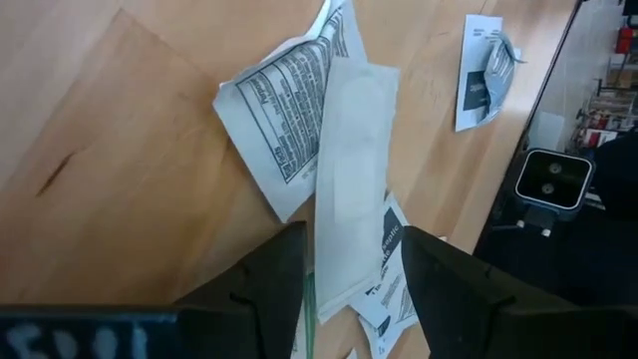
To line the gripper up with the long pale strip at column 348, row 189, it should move 0.1 centimetres left and 1.3 centimetres up.
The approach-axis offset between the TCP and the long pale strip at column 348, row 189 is 1.2 centimetres.
